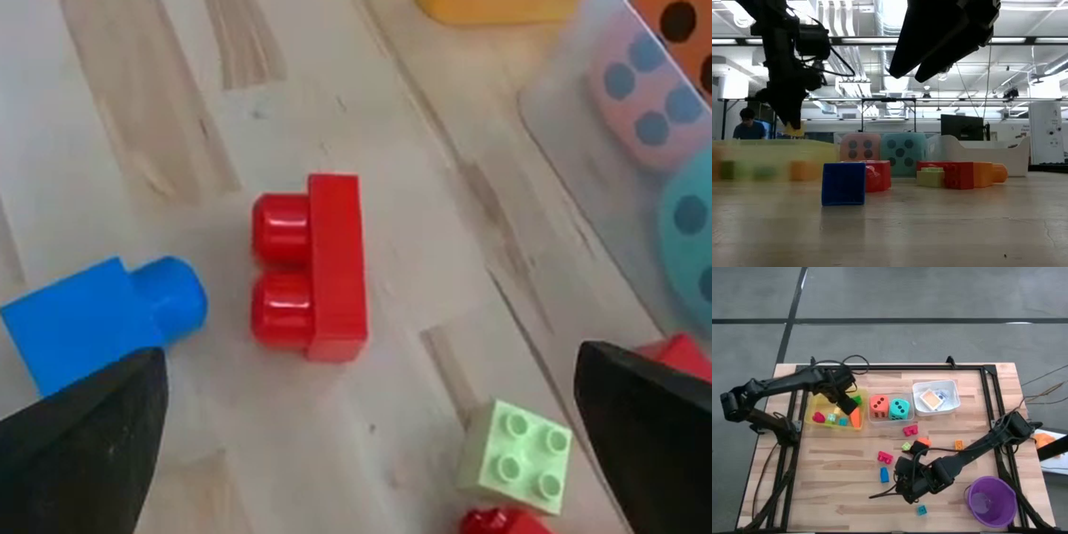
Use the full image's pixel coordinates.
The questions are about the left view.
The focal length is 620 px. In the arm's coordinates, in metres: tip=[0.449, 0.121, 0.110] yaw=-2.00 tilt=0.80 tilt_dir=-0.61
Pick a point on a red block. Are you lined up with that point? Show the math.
Red block: pixel (313, 264)
Where the gripper would land, going straight down: (299, 464)
Gap right in the picture ≈ -0.001 m
Gap up in the picture ≈ 0.062 m
Picture right, in the arm's axes = (cos(yaw), sin(yaw)) = (cos(-2.00), sin(-2.00)) = (-0.416, -0.909)
Picture up, in the arm's axes = (-sin(yaw), cos(yaw)) = (0.909, -0.416)
Move = gap right × picture right + gap up × picture up = -0.001 × (-0.416, -0.909) + 0.062 × (0.909, -0.416) = (0.057, -0.025) m
Target = tip + move = (0.449, 0.121) + (0.057, -0.025) = (0.506, 0.096) m
Length of the move = √(0.057² + (-0.025)²) = 0.062 m
Lined up (within 0.02 m)? 0.062 ≥ 0.02, so no
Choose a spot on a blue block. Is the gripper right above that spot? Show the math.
Blue block: pixel (95, 322)
Where the gripper would land, going straight down: (299, 464)
Gap right in the picture ≈ -0.068 m
Gap up in the picture ≈ 0.035 m
Picture right, in the arm's axes = (cos(yaw), sin(yaw)) = (cos(-2.00), sin(-2.00)) = (-0.416, -0.909)
Picture up, in the arm's axes = (-sin(yaw), cos(yaw)) = (0.909, -0.416)
Move = gap right × picture right + gap up × picture up = -0.068 × (-0.416, -0.909) + 0.035 × (0.909, -0.416) = (0.060, 0.047) m
Target = tip + move = (0.449, 0.121) + (0.060, 0.047) = (0.509, 0.168) m
Length of the move = √(0.060² + 0.047²) = 0.076 m
Lined up (within 0.02 m)? 0.076 ≥ 0.02, so no
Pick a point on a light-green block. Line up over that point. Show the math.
Light-green block: pixel (521, 453)
Where the gripper would land, going straight down: (299, 464)
Gap right in the picture ≈ 0.076 m
Gap up in the picture ≈ 0.003 m
Picture right, in the arm's axes = (cos(yaw), sin(yaw)) = (cos(-2.00), sin(-2.00)) = (-0.416, -0.909)
Picture up, in the arm's axes = (-sin(yaw), cos(yaw)) = (0.909, -0.416)
Move = gap right × picture right + gap up × picture up = 0.076 × (-0.416, -0.909) + 0.003 × (0.909, -0.416) = (-0.029, -0.070) m
Target = tip + move = (0.449, 0.121) + (-0.029, -0.070) = (0.420, 0.051) m
Length of the move = √((-0.029)² + (-0.070)²) = 0.076 m
Lined up before moving (within 0.02 m)? 0.076 ≥ 0.02, so no
